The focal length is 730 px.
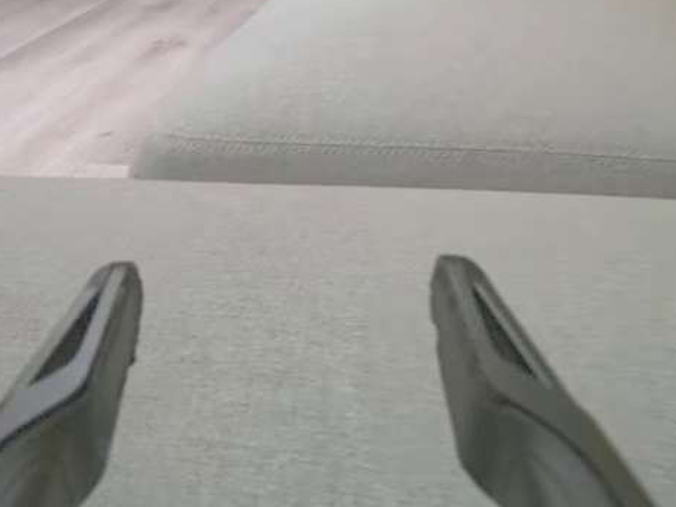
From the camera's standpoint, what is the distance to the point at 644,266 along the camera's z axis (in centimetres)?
31.9

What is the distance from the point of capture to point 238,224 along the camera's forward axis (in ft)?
1.167

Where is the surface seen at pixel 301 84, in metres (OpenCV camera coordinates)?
(-0.031, -0.144, 0.609)

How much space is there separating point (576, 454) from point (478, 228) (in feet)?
0.924

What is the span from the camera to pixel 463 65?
0.615 metres

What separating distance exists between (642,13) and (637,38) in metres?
0.098

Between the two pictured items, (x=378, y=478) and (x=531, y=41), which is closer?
(x=378, y=478)

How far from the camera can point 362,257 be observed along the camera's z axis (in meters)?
0.322

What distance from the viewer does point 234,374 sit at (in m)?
0.251

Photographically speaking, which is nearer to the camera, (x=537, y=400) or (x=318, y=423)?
(x=537, y=400)

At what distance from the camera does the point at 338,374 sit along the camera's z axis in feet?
0.824

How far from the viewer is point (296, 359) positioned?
25.8cm

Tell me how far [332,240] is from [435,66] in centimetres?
32.4

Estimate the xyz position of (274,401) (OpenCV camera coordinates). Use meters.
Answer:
(-0.021, 0.049, 0.240)

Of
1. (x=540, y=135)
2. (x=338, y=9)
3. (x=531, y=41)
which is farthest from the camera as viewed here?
(x=338, y=9)

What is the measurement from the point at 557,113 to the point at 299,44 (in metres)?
0.258

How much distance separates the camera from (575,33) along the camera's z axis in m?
0.681

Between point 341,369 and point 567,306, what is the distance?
3.79 inches

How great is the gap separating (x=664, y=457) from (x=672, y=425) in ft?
0.051

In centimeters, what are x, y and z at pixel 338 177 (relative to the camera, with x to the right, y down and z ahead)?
(0.0, -5.9, 55.8)

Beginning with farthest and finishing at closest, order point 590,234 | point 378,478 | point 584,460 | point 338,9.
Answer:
1. point 338,9
2. point 590,234
3. point 378,478
4. point 584,460

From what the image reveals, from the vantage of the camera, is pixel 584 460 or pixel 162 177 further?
pixel 162 177

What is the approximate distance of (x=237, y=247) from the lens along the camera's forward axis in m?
0.330
